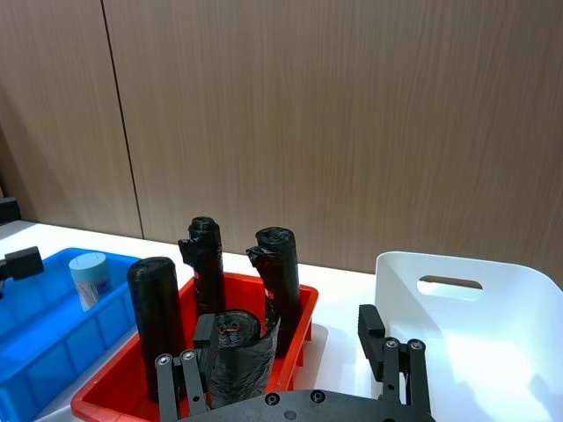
In this image, pixel (x=281, y=168) is behind pixel (x=456, y=160) by roughly 0.089 meters.
The direct distance between pixel (x=18, y=231) and pixel (x=456, y=160) works out to 0.933 meters.
The camera depth at pixel (x=306, y=396) is 0.110 meters.
